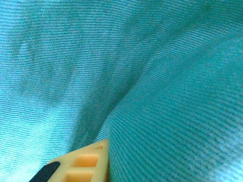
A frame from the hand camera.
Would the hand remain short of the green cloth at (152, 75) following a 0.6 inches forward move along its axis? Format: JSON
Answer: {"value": true}
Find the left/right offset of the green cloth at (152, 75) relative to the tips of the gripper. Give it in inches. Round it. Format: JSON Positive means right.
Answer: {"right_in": 1}
